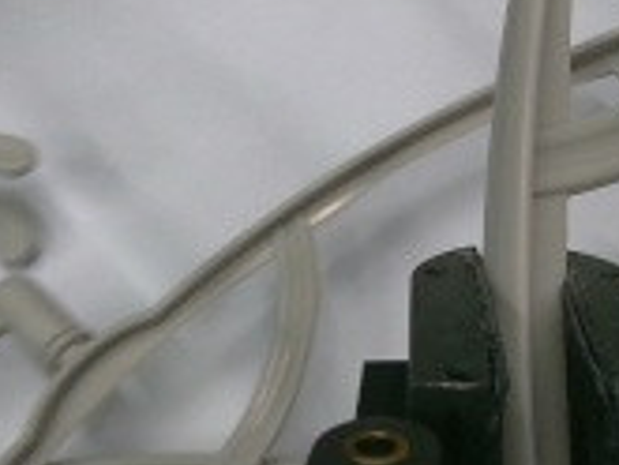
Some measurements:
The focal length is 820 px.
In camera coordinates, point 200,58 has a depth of 0.27 m.
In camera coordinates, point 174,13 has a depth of 0.28 m.
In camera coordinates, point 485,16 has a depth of 0.26 m.
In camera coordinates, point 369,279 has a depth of 0.22 m.
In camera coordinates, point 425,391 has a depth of 0.08 m.
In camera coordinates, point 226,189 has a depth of 0.24 m.
